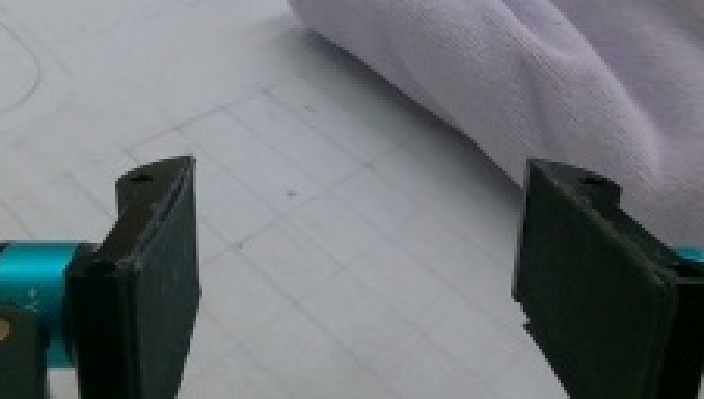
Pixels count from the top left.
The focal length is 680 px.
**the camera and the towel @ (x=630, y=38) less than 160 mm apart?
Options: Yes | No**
No

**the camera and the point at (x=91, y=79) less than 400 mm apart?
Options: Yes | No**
Yes

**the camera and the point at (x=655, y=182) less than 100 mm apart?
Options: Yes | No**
No

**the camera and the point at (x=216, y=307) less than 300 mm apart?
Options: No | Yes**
Yes

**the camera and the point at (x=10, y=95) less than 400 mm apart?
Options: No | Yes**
Yes

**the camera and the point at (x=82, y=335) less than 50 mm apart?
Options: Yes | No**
No

